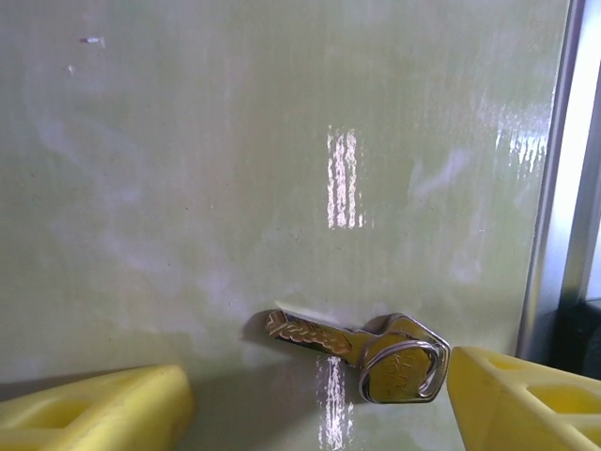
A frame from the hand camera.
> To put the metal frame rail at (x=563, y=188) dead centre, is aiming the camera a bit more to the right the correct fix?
Yes.
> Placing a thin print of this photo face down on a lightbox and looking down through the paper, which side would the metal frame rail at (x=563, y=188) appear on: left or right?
Left.
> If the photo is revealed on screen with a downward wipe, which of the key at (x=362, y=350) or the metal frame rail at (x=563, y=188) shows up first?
The metal frame rail.
